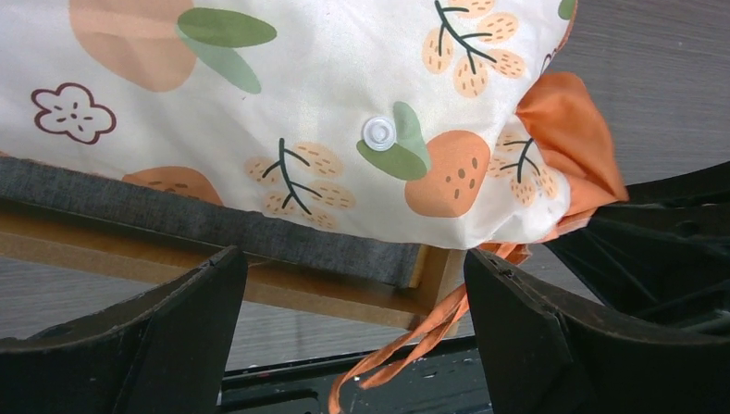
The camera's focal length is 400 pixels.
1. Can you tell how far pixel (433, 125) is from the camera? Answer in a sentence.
The distance between the lens and pixel (433, 125) is 0.140 m.
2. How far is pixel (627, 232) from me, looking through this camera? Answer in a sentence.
Pixel (627, 232) has a depth from the camera of 0.182 m.
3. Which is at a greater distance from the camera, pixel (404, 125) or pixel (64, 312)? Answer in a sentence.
Given pixel (404, 125) and pixel (64, 312), the farther one from the lens is pixel (64, 312).
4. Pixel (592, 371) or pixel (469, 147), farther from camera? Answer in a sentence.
Comparing pixel (469, 147) and pixel (592, 371), the more distant object is pixel (469, 147).
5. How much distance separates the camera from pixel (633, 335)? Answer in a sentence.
The estimated depth of pixel (633, 335) from the camera is 0.063 m.
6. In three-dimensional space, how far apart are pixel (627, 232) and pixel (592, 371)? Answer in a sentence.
A straight line from pixel (627, 232) to pixel (592, 371) would be 0.141 m long.
